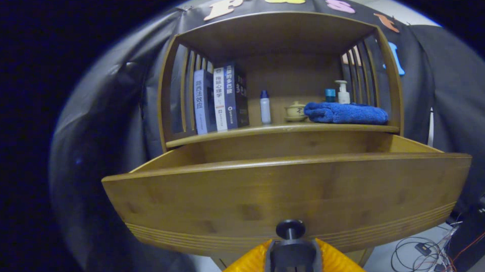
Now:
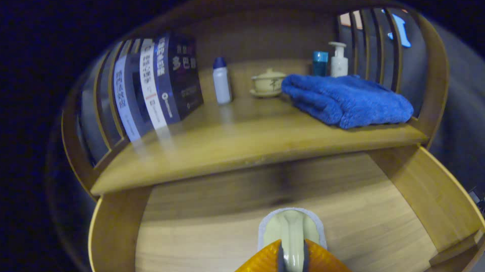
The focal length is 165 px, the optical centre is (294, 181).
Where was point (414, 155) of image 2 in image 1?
[391, 138]
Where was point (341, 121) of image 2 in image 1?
[333, 118]
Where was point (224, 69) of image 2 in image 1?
[267, 99]
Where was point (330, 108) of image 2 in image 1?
[327, 112]
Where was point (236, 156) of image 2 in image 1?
[277, 128]
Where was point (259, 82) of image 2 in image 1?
[290, 110]
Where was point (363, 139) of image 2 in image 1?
[346, 126]
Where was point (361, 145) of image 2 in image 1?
[344, 128]
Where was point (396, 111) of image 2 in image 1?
[370, 113]
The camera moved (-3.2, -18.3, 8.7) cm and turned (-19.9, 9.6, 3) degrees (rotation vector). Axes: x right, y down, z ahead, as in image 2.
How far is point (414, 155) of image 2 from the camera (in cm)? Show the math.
In image 1: (391, 138)
Lens distortion: too large to triangulate
Depth by eye: about 21.8 cm
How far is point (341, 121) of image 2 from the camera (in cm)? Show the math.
In image 1: (333, 118)
Lens distortion: too large to triangulate
Depth by eye: about 17.7 cm
